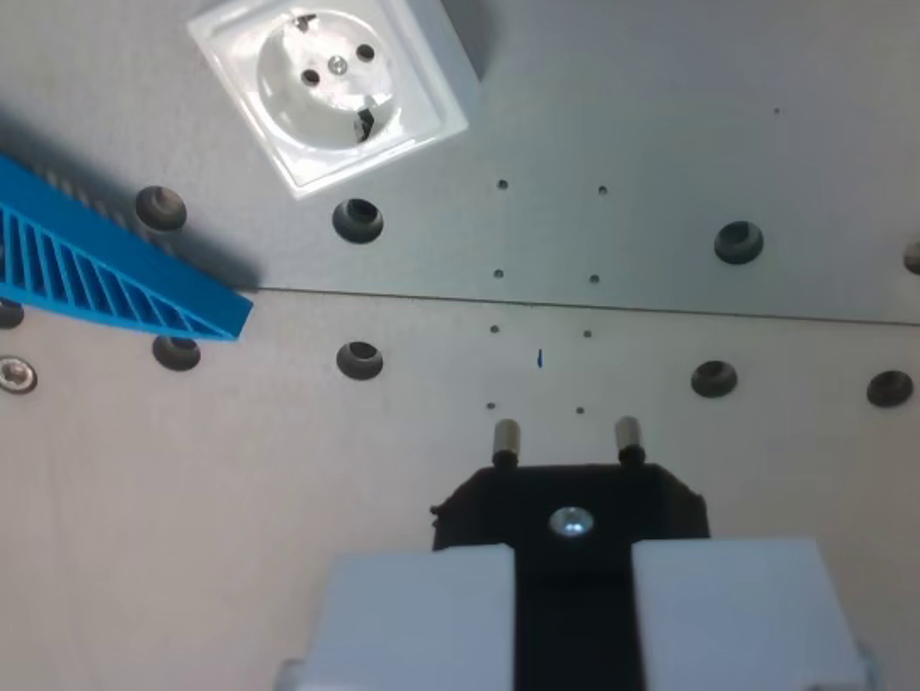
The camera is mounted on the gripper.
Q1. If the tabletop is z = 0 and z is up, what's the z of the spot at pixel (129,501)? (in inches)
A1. 0.0 inches

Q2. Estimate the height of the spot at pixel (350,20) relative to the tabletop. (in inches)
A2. 1.7 inches

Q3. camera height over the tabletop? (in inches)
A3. 13.0 inches

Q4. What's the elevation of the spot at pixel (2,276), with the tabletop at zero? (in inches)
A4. 1.2 inches

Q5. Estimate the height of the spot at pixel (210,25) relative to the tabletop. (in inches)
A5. 1.9 inches

